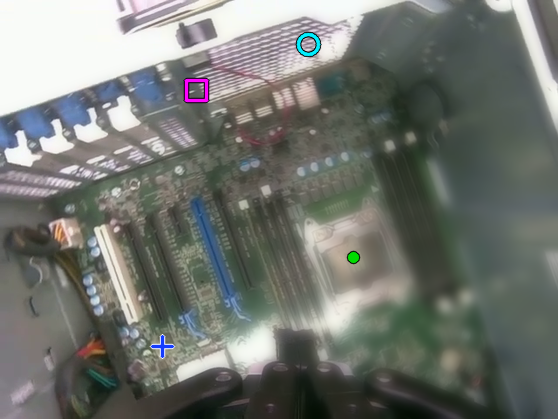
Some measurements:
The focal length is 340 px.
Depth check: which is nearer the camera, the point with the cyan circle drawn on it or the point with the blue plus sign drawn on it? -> The closer one is the point with the cyan circle drawn on it.
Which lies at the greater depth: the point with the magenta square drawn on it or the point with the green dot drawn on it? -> The point with the green dot drawn on it sits farther back.
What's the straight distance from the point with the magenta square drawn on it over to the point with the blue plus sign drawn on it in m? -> Just about 0.217 m.
